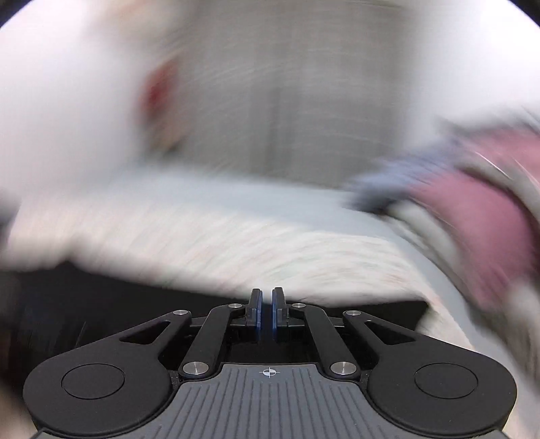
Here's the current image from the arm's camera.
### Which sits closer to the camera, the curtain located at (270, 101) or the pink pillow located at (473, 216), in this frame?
The pink pillow is nearer.

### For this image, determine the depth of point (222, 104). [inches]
About 85.3 inches.

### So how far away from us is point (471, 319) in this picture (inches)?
About 12.1 inches from the camera.

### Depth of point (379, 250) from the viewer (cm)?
That's 57.8 centimetres.

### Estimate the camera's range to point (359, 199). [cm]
I'd say 97.8 centimetres.

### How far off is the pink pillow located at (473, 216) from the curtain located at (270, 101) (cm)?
Looks like 217.7 centimetres.

